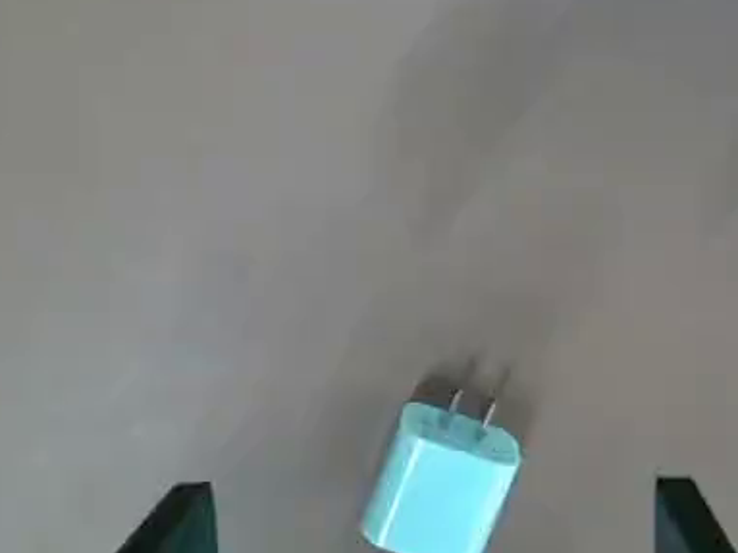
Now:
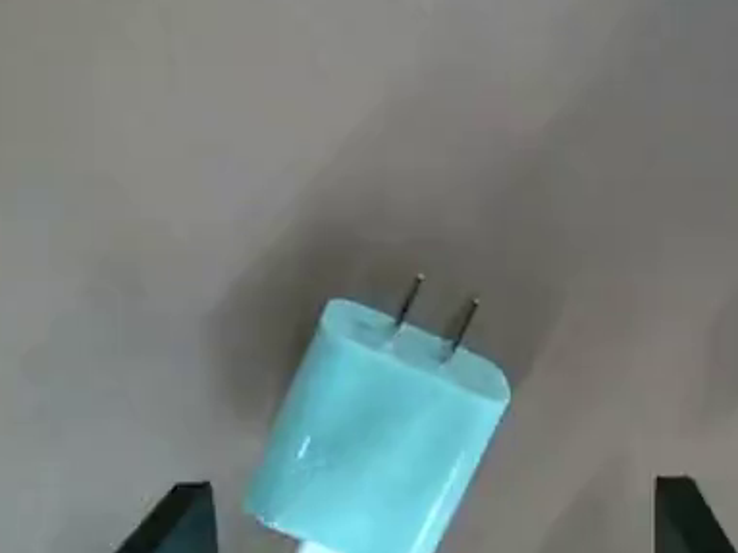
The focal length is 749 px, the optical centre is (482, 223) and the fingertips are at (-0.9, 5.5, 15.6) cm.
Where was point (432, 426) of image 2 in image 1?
[472, 483]
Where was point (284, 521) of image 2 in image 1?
[386, 543]
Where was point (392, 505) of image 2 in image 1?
[451, 529]
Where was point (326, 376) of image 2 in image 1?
[407, 458]
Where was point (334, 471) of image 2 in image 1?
[415, 512]
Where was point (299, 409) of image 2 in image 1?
[391, 477]
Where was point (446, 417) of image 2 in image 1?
[480, 477]
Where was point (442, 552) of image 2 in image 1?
out of view
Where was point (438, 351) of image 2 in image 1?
[476, 432]
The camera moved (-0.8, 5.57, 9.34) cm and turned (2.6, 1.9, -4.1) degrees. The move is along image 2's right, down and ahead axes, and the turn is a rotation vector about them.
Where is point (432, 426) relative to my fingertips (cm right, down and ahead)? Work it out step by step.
Match in image 1: (472, 483)
Lens distortion: small
With the camera's turn undone = (472, 483) rotated by (-2.6, -1.9, 4.1) degrees = (427, 520)
Parallax in y = 520 - 426 = 94 px
Pixels from centre = 520 - 223 = 297 px
Depth = (focal length * move down - pixels from centre * move ahead) / parallax = (749 * 5.57 - 297 * 9.34) / 94 = (4171.93 - 2773.98) / 94 = 1397.95 / 94 = 14.9 cm
Right of the camera = (x - centre x) * depth / focal length = (432 - 482) * 14.9 / 749 = -1.0 cm
Down from the camera = (y - centre y) * depth / focal length = (426 - 223) * 14.9 / 749 = 4.0 cm
From the fingertips = (right, down, depth) - fingertips = (-1.0, 4.0, 14.9) - (-0.9, 5.5, 15.6) = (-0.1, -1.5, -0.7) cm
Between the fingers? maybe
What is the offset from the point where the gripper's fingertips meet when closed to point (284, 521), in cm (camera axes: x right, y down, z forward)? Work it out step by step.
Match in image 1: (386, 543)
Lens distortion: small
With the camera's turn undone = (386, 543) rotated by (-2.6, -1.9, 4.1) degrees = (334, 577)
Parallax in y = 577 - 521 = 56 px
Pixels from centre = 577 - 223 = 354 px
Depth = (focal length * move down - pixels from centre * move ahead) / parallax = (749 * 5.57 - 354 * 9.34) / 56 = (4171.93 - 3306.36) / 56 = 865.57 / 56 = 15.5 cm
Right of the camera = (x - centre x) * depth / focal length = (284 - 482) * 15.5 / 749 = -4.1 cm
Down from the camera = (y - centre y) * depth / focal length = (521 - 223) * 15.5 / 749 = 6.2 cm
From the fingertips = (right, down, depth) - fingertips = (-4.1, 6.2, 15.5) - (-0.9, 5.5, 15.6) = (-3.2, 0.7, -0.1) cm
Between the fingers? maybe
